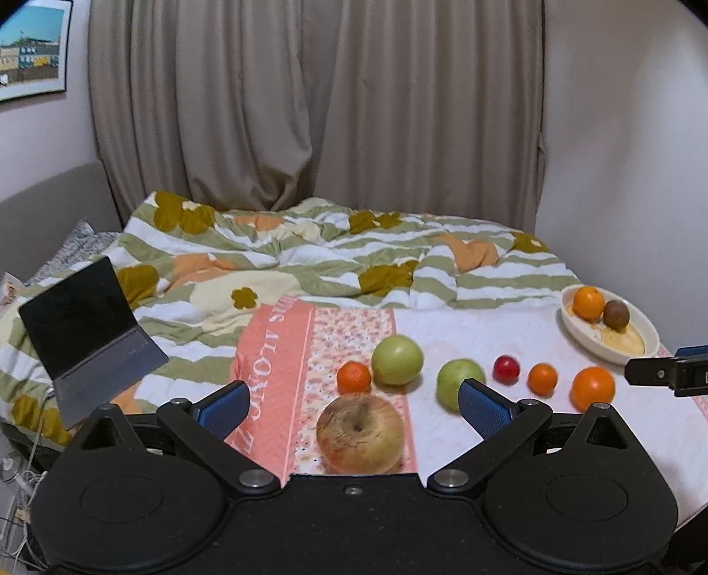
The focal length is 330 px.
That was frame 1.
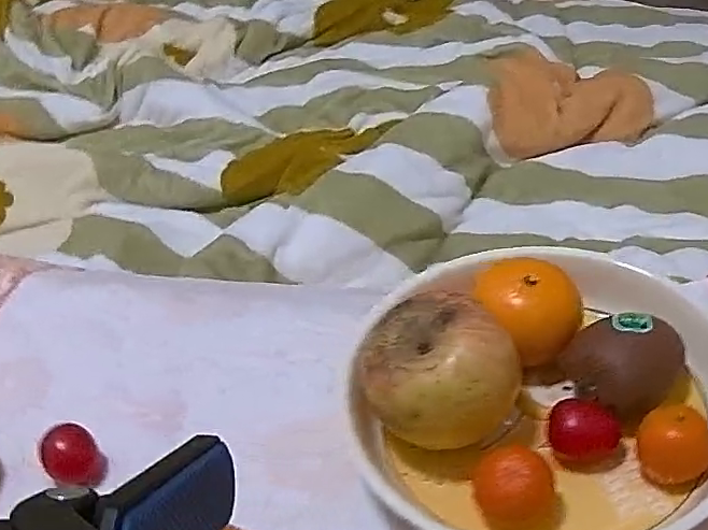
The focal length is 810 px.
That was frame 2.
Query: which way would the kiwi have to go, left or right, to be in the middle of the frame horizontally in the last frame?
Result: Left.
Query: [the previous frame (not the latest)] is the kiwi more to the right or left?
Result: Right.
